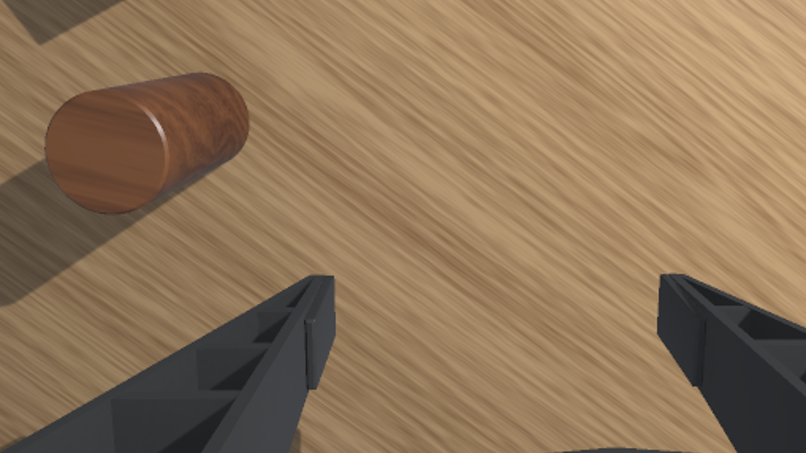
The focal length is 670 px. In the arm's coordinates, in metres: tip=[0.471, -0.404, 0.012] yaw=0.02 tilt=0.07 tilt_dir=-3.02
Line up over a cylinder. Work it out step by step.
Cylinder: pixel (143, 140)
Going straight down, the gripper lands at: (496, 183)
Offset right in the image ≈ -0.088 m
Offset up in the image ≈ 0.024 m
Image right, in the arm's axes = (cos(yaw), sin(yaw)) = (cos(0.02), sin(0.02)) = (1.000, 0.020)
Image up, in the arm's axes = (-sin(yaw), cos(yaw)) = (-0.020, 1.000)
Move = offset right × image right + offset up × image up = -0.088 × (1.000, 0.020) + 0.024 × (-0.020, 1.000) = (-0.088, 0.022) m
New position = tip + move = (0.471, -0.404) + (-0.088, 0.022) = (0.383, -0.382) m
Distance to move = √((-0.088)² + 0.022²) = 0.091 m
Lined up already (within 0.02 m)? 0.091 ≥ 0.02, so no
